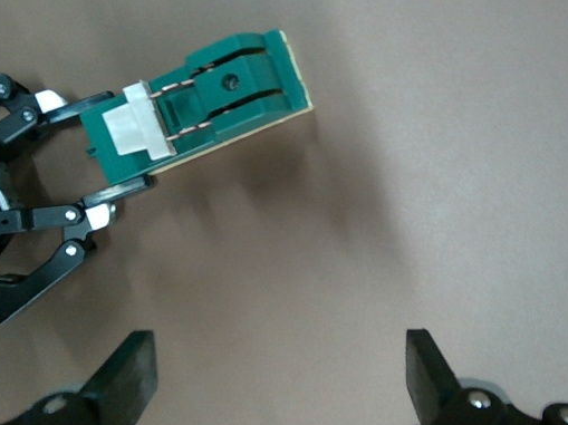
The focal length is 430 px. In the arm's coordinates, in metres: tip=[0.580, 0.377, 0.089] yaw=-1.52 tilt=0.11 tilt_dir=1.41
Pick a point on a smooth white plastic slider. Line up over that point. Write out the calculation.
Smooth white plastic slider: at (134, 124)
Going straight down, the gripper lands at: (306, 271)
Error right in the picture ~ -0.080 m
Error up in the picture ~ 0.087 m
Picture right, in the arm's axes = (cos(yaw), sin(yaw)) = (cos(-1.52), sin(-1.52)) = (0.051, -0.999)
Picture up, in the arm's axes = (-sin(yaw), cos(yaw)) = (0.999, 0.051)
Move = error right * picture right + error up * picture up = -0.080 * (0.051, -0.999) + 0.087 * (0.999, 0.051) = (0.083, 0.084) m
Target = tip + move = (0.580, 0.377) + (0.083, 0.084) = (0.663, 0.461) m
Length of the move = sqrt(0.083**2 + 0.084**2) = 0.118 m
Lined up to begin with (within 0.02 m)? 0.118 >= 0.02, so no
